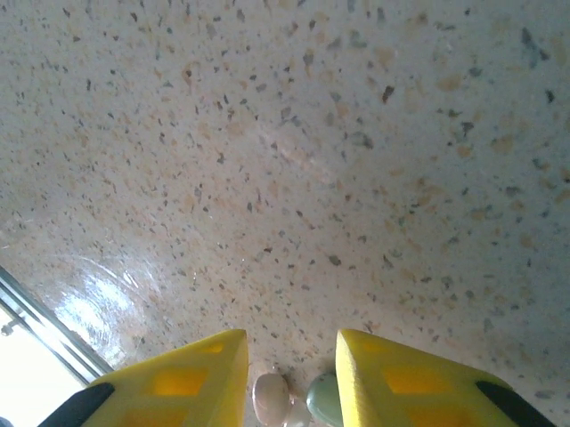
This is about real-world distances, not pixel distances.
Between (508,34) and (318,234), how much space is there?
2.45 inches

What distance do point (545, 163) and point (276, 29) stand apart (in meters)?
0.064

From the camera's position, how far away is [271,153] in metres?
0.096

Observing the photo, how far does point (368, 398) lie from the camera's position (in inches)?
2.36

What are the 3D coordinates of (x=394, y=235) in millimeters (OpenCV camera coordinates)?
(28, 5, 89)

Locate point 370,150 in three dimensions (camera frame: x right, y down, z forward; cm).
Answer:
(2.0, -1.6, 8.3)

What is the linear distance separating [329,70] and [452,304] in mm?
66

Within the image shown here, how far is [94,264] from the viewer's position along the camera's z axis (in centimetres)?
17.7

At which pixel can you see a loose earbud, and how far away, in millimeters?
(321,398), 116 millimeters

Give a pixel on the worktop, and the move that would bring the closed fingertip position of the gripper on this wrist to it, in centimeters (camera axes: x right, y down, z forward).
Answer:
[312,179], offset (0.6, -4.5, 0.1)

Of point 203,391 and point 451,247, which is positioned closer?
point 203,391

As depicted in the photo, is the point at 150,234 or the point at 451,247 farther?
the point at 150,234

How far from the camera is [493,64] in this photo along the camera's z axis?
6.4 centimetres

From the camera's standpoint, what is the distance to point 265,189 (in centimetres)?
10.3

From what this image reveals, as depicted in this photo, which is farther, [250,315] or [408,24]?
[250,315]

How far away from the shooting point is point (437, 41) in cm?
6.7

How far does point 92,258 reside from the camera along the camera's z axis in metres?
0.176

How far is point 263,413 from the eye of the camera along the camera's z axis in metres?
0.132

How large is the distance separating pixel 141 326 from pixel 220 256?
0.087 meters
